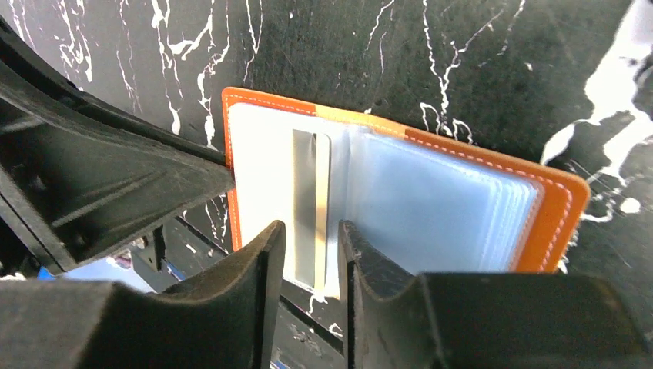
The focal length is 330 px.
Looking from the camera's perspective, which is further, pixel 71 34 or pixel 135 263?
pixel 135 263

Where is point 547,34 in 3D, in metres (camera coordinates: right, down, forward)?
(0.063, -0.044, 0.094)

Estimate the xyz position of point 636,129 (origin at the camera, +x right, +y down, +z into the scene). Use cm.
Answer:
(8.5, -1.6, 9.1)

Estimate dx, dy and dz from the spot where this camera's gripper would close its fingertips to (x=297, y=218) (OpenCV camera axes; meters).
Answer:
(-0.007, -0.003, 0.015)

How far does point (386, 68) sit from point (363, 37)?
1.5 cm

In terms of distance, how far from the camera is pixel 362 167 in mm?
136

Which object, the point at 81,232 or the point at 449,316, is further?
the point at 81,232

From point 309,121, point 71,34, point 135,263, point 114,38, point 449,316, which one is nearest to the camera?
point 449,316

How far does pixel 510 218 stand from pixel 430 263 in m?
0.035

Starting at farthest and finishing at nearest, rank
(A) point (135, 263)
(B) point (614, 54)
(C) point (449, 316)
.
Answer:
(A) point (135, 263)
(B) point (614, 54)
(C) point (449, 316)

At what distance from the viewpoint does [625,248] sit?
0.338 ft

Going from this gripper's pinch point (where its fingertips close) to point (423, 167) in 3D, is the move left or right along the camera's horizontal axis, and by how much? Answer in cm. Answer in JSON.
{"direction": "right", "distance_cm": 4.2}

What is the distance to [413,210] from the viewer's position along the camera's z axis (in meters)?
0.127

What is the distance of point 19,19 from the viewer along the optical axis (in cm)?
28.6

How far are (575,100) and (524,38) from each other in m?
0.024

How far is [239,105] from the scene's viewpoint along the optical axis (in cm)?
15.9

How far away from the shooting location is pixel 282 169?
157 mm

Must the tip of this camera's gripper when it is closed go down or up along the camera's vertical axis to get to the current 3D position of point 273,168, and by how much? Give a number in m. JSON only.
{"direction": "up", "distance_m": 0.027}

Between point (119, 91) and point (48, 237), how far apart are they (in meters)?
0.143

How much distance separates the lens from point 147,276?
0.349 meters

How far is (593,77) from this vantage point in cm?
9.2

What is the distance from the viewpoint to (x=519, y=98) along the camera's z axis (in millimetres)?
104

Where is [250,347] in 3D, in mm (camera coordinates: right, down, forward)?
(-17, 37, 76)

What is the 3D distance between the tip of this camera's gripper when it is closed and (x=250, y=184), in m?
0.044

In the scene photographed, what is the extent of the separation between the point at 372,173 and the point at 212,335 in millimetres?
92

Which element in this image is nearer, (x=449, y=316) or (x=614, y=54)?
(x=449, y=316)

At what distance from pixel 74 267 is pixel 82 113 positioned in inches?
2.68
